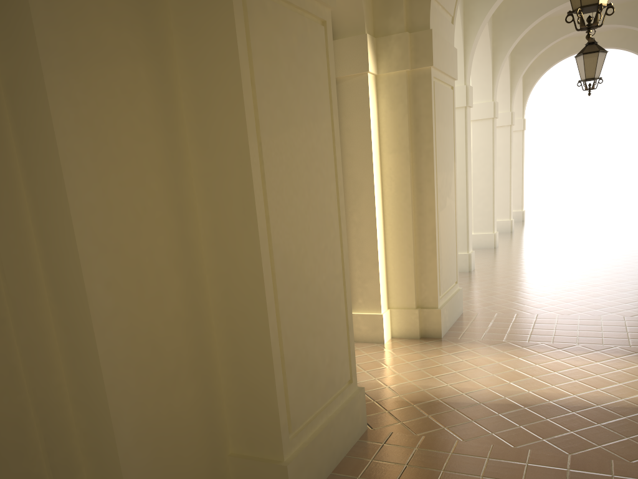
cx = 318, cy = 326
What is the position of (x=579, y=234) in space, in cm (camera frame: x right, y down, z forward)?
(821, -291, 1718)

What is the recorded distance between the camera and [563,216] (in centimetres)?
2315

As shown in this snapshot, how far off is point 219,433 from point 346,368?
1.37m

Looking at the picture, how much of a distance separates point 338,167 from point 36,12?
2.46m

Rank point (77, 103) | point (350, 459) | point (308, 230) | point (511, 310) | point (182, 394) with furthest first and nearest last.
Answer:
1. point (511, 310)
2. point (350, 459)
3. point (308, 230)
4. point (182, 394)
5. point (77, 103)

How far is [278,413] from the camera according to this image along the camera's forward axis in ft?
12.3

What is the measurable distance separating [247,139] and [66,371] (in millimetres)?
1703

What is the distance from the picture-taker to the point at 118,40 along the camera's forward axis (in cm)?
293

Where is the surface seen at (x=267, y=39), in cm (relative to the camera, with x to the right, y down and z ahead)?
(-32, -181, 344)

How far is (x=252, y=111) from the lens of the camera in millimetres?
3314

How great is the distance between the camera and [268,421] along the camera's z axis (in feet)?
12.5

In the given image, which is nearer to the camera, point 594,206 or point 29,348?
point 29,348

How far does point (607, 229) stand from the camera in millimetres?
17797

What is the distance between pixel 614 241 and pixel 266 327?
14.5 metres

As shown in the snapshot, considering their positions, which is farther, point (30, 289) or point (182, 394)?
point (182, 394)

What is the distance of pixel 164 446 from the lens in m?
3.38

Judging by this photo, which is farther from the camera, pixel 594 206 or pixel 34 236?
pixel 594 206

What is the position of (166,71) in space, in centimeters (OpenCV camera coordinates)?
(-91, -153, 327)

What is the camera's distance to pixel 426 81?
698 cm

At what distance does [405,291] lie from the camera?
25.4 feet

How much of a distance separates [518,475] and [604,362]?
2.89m

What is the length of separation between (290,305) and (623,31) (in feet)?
71.2

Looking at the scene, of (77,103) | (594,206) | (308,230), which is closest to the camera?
(77,103)
